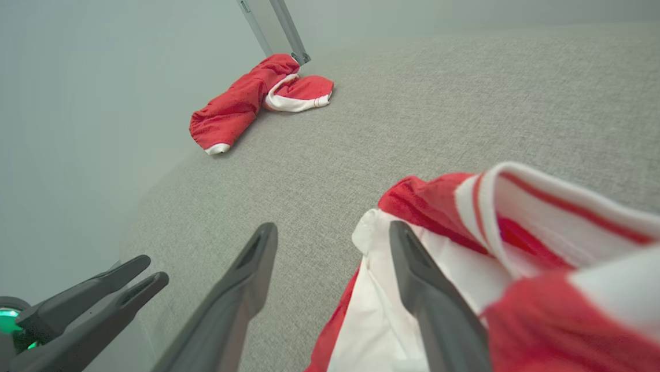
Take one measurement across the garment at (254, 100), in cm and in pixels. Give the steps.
Real size: about 17.0 cm
Endpoints: (189, 130), (308, 76)
Size in the image = sqrt((308 - 189)^2 + (130 - 76)^2) = 131 px
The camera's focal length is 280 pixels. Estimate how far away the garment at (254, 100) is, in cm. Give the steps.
Distance from the camera = focal length * real size / size in the image = 280 * 17.0 / 131 = 36.3 cm
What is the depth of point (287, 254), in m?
0.194
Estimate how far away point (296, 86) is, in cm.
35.7
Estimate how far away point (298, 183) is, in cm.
24.1
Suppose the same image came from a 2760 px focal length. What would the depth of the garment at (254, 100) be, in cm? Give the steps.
Distance from the camera = focal length * real size / size in the image = 2760 * 17.0 / 131 = 358.2 cm
